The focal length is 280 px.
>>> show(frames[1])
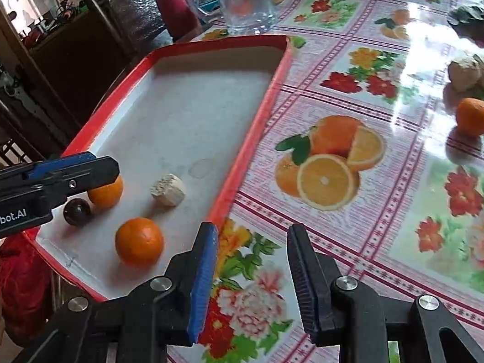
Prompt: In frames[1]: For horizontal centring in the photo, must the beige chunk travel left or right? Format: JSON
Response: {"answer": "right"}

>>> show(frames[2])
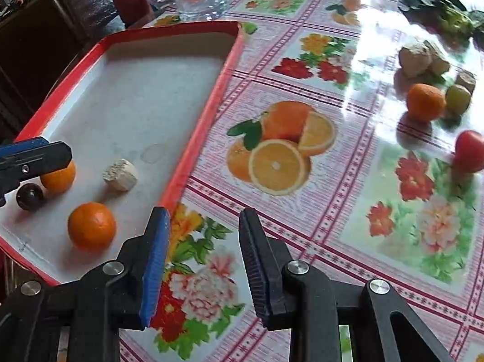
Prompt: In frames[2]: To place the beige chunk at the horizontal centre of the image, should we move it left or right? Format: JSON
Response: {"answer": "right"}

